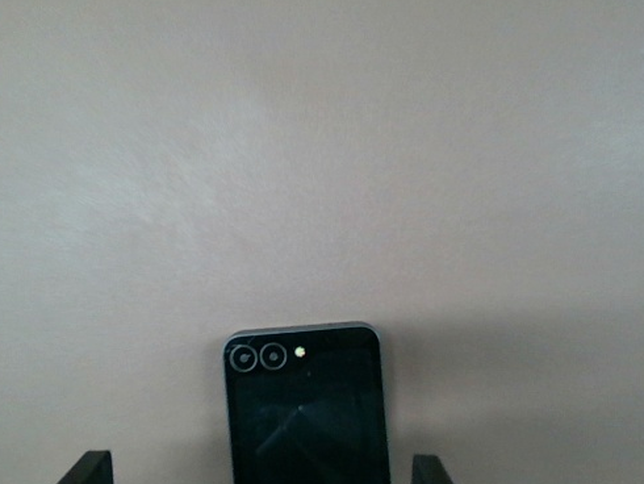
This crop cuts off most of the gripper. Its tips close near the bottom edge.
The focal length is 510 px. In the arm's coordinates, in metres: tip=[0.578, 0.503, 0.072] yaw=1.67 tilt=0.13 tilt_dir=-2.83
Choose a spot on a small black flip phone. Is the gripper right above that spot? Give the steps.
Small black flip phone: at (306, 418)
Where the gripper would land: (279, 415)
Gap right in the picture ≈ 0.012 m
Gap up in the picture ≈ -0.001 m
Picture right, in the arm's axes = (cos(yaw), sin(yaw)) = (cos(1.67), sin(1.67)) = (-0.099, 0.995)
Picture up, in the arm's axes = (-sin(yaw), cos(yaw)) = (-0.995, -0.099)
Move = gap right * picture right + gap up * picture up = 0.012 * (-0.099, 0.995) + (-0.001) * (-0.995, -0.099) = (0.000, 0.012) m
New position = tip + move = (0.578, 0.503) + (0.000, 0.012) = (0.578, 0.515) m
Distance to move = sqrt(0.000^2 + 0.012^2) = 0.012 m
Lined up (within 0.02 m)? 0.012 < 0.02, so yes
